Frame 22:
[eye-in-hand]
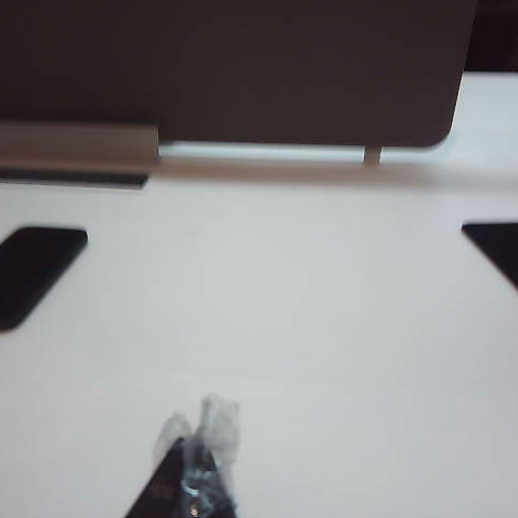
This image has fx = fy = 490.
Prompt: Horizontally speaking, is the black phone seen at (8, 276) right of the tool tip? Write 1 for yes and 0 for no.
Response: 0

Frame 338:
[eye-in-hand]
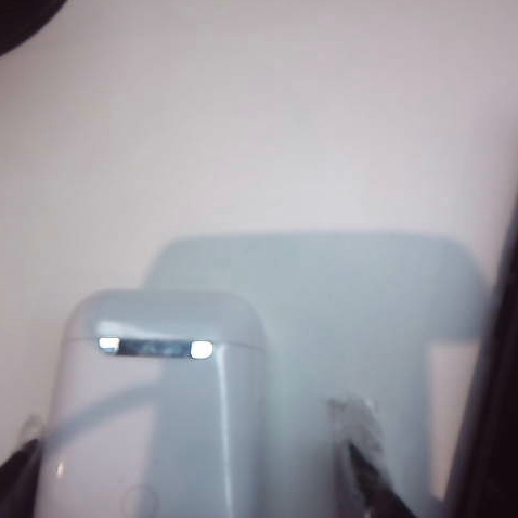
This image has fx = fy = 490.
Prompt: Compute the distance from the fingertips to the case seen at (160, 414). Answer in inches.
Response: About 0.4 in

